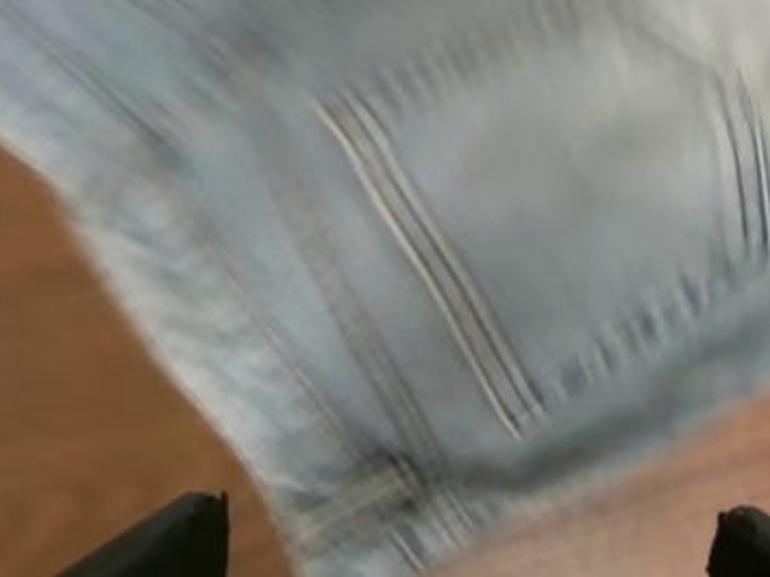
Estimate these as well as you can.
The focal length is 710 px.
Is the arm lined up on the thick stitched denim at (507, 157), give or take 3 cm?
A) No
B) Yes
B
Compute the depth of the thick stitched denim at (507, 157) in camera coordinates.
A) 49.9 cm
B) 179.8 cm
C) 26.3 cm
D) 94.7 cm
C
